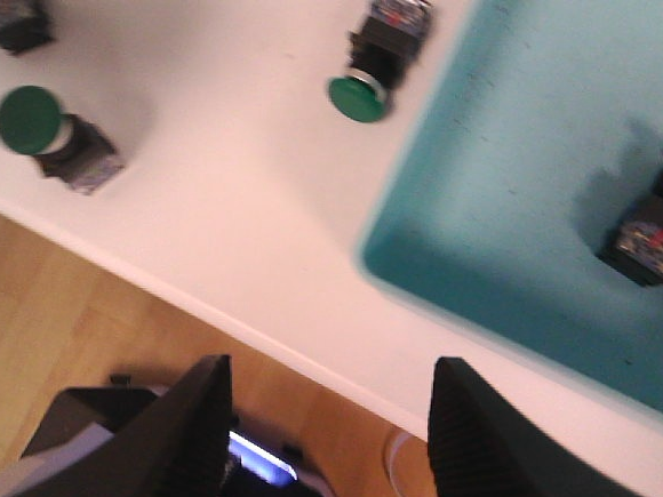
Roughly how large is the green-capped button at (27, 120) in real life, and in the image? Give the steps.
True span ≈ 3.4 cm
Edges: (5, 143), (52, 96)
Apparent span = √((52 - 5)² + (143 - 96)²) = 66 px
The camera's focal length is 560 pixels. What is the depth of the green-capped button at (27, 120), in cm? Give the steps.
Distance from the camera = focal length × true span / apparent span = 560 × 3.4 / 66 = 28.8 cm
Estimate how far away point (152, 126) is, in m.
0.371
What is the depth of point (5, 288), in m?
1.158
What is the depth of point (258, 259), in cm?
35.2
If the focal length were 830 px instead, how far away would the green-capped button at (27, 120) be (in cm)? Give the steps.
Distance from the camera = focal length × true span / apparent span = 830 × 3.4 / 66 = 42.8 cm
